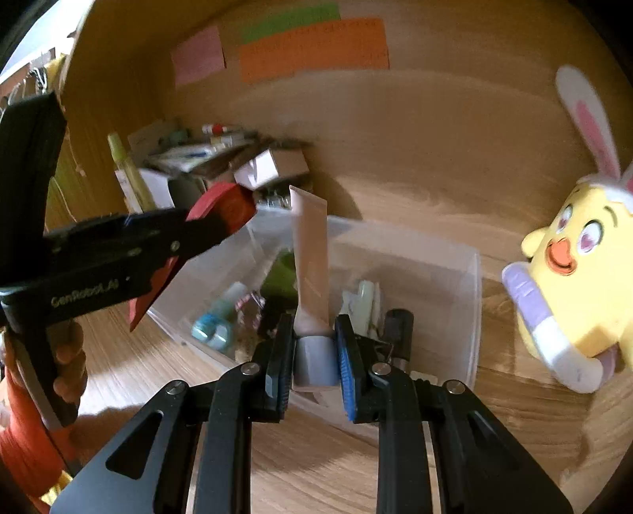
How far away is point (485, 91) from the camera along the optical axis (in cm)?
14.6

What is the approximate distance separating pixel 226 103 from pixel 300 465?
458 mm

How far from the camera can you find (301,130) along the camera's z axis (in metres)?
0.291

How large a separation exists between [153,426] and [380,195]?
0.314 m

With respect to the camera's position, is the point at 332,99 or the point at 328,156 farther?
the point at 328,156

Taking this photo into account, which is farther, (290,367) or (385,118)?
(385,118)

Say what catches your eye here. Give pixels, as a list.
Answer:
- beige squeeze tube (311, 253)

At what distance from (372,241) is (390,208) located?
0.107 metres

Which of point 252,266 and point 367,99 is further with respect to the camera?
point 252,266

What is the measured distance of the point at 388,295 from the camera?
0.243 meters

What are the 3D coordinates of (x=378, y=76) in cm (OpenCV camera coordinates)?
(6.9, -19.6, 19.6)

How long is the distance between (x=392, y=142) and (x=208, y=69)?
1.023 ft

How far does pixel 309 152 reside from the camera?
1.012 feet

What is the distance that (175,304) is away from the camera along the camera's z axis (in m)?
0.211

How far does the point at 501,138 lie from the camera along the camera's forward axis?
0.168m

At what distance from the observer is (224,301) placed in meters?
0.245

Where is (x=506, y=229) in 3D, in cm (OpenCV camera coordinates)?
(23.3, -3.9, 22.4)

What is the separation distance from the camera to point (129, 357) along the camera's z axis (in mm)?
217
